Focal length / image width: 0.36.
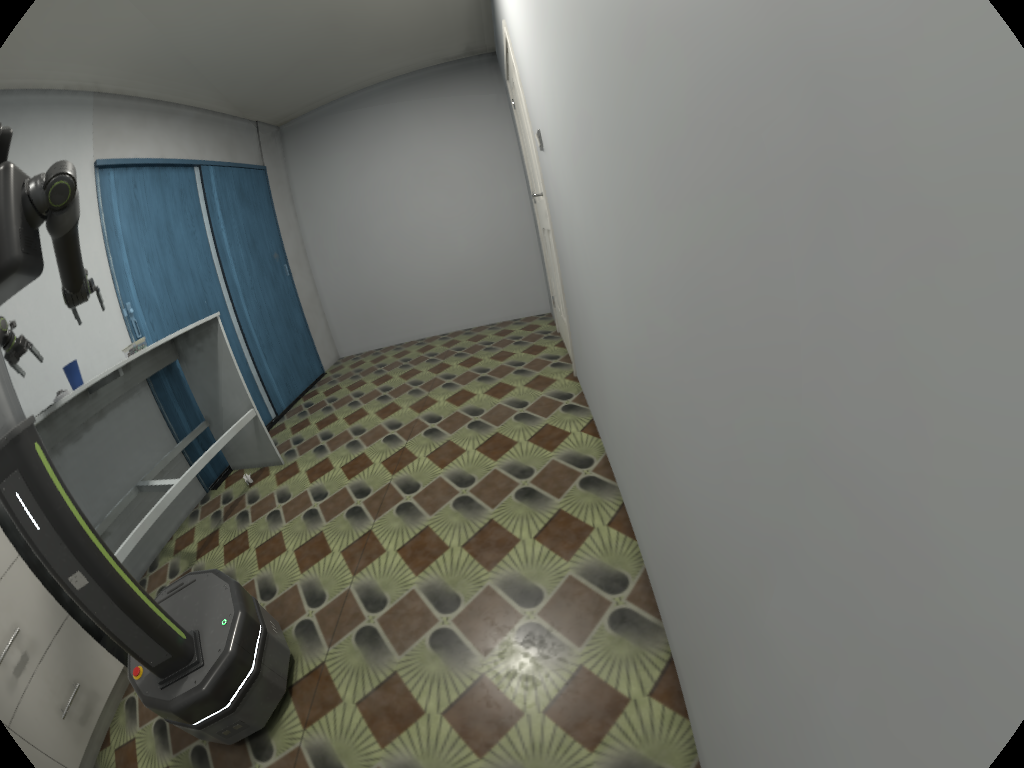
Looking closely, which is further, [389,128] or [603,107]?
[389,128]

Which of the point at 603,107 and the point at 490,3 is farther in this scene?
the point at 490,3

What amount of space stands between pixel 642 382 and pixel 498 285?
2.80 m

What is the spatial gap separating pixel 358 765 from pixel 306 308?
11.343 ft

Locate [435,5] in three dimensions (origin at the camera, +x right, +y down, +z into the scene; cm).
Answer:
(-50.4, -249.3, 147.1)

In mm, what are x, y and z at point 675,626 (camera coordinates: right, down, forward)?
(349, 518, 616)

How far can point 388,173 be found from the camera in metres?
2.86

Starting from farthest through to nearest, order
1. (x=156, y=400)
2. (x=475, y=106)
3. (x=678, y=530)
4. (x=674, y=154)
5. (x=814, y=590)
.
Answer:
1. (x=475, y=106)
2. (x=156, y=400)
3. (x=678, y=530)
4. (x=674, y=154)
5. (x=814, y=590)

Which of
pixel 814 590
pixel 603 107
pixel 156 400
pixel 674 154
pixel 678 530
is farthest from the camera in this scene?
pixel 156 400

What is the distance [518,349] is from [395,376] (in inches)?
37.46

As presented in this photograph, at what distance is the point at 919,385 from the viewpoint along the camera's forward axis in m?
0.11

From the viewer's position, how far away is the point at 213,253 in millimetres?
1891

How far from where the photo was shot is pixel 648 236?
0.49 meters

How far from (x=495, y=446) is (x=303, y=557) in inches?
36.91

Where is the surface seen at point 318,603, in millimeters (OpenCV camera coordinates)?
(-627, 712, 934)

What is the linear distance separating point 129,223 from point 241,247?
3.451 feet

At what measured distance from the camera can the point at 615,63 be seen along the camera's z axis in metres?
0.38

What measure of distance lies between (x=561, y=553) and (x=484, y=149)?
3.15 meters

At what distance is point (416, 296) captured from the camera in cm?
336.5

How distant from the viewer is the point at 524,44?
989 mm

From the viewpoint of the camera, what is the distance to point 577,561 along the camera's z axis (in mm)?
971

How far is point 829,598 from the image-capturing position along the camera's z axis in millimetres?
176
